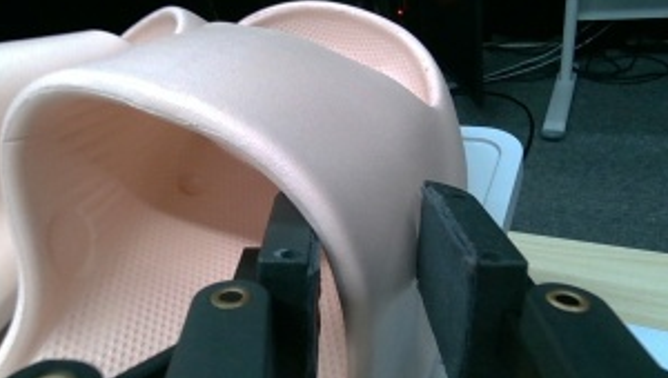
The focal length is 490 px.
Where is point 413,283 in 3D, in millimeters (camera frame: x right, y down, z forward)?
(18, 21, 109)

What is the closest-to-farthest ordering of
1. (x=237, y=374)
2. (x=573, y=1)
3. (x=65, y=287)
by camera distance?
(x=237, y=374) → (x=65, y=287) → (x=573, y=1)

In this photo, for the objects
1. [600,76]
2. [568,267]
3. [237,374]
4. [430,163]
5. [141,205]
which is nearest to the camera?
[237,374]

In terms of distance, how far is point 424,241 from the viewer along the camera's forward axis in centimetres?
10.2

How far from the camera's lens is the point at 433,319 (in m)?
0.092

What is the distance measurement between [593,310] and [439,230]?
0.029 meters

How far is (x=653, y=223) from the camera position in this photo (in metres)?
1.255

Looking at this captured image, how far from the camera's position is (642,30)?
1884 mm

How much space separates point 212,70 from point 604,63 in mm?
2149

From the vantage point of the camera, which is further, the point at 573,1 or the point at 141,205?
the point at 573,1

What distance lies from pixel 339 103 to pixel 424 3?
175.1 centimetres

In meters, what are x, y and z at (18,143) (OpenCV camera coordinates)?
(-0.084, -0.012, 0.126)

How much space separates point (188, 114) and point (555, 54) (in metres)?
2.136

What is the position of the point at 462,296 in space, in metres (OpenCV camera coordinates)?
(0.020, 0.017, 0.077)

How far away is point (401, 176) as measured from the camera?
0.113 m

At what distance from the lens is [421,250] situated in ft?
0.342

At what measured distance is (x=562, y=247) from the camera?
0.420 meters

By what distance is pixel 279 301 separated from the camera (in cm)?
7.5

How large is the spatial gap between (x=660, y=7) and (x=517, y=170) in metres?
1.759

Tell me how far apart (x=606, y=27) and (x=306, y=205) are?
2.144 metres

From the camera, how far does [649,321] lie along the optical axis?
35.3 centimetres

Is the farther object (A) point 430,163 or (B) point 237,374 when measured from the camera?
(A) point 430,163
